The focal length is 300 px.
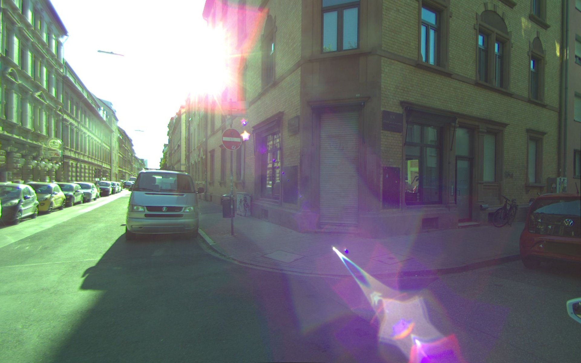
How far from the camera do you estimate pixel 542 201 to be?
18.3 ft

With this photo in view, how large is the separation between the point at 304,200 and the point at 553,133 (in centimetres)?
1328

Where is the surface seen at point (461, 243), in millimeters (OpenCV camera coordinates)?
(4008, 1359, 7061)

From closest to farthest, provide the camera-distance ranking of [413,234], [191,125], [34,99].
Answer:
[413,234] → [34,99] → [191,125]

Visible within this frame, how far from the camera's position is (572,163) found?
16.0m

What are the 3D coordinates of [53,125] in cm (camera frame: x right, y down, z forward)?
(-2159, -506, 2684)

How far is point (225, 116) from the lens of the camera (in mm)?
17088

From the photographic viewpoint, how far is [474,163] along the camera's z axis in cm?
1052

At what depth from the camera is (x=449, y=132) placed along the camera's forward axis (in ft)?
31.6

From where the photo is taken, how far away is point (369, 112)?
7862 mm

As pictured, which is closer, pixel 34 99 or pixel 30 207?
pixel 30 207

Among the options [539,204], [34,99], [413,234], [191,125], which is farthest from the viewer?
[191,125]

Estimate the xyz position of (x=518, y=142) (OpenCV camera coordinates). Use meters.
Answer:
(9.14, -1.62, 12.06)

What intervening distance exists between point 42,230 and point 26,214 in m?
5.99

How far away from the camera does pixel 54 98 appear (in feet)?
88.2

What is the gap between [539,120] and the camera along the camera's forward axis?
13.0 meters

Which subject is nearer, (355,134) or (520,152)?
(355,134)

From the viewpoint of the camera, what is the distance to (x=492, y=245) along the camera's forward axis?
6.99 meters

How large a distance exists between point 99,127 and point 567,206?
58.2 meters

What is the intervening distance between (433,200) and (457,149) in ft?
7.89

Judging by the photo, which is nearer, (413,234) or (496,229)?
(413,234)

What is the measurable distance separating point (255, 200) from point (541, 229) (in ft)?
29.1

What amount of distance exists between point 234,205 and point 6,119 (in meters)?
15.7
